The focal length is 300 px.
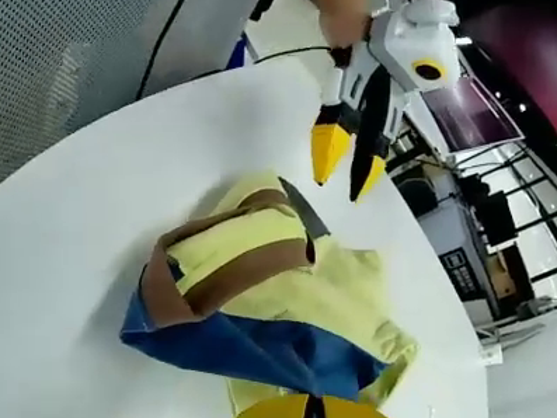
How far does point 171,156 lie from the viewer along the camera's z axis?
0.782ft

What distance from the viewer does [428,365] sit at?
0.424 meters

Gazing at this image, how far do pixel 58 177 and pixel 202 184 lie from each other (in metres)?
0.123

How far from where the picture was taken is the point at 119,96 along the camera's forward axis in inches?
8.89

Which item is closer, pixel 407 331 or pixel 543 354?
pixel 407 331

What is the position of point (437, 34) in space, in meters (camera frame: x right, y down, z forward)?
(0.130, -0.160, 0.198)

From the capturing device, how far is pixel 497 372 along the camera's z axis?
171.3 centimetres

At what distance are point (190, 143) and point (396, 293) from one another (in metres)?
0.381

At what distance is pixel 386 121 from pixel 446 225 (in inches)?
85.02

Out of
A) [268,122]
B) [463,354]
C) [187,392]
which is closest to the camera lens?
[187,392]

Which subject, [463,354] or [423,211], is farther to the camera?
[423,211]

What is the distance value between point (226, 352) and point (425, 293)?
0.553 meters

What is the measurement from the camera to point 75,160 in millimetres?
170

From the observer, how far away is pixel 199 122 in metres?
0.284

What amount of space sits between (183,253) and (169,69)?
0.699ft

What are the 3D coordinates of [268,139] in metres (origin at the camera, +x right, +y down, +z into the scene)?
(-0.013, -0.087, 0.363)

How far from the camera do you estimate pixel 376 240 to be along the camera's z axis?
1.539 ft

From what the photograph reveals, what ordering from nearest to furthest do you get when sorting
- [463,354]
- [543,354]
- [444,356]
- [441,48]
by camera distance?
[441,48], [444,356], [463,354], [543,354]

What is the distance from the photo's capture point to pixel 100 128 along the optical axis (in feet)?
0.643

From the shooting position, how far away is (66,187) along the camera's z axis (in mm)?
158

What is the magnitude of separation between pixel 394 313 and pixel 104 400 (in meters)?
0.405

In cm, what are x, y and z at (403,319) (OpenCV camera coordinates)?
(20.1, 17.3, 42.0)

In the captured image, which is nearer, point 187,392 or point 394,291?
point 187,392
